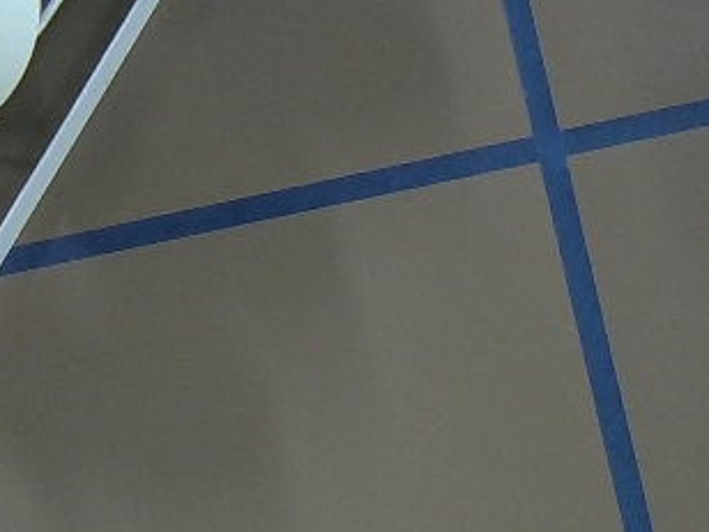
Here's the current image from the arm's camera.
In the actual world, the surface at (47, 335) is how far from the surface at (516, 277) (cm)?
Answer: 17 centimeters.
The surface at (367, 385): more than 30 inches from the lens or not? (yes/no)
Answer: No.
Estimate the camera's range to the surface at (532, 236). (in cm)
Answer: 39 centimeters.
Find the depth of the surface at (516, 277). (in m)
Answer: 0.39 meters.
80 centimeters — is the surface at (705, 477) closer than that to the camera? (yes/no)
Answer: Yes.
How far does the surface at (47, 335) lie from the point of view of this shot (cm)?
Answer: 39 centimeters.
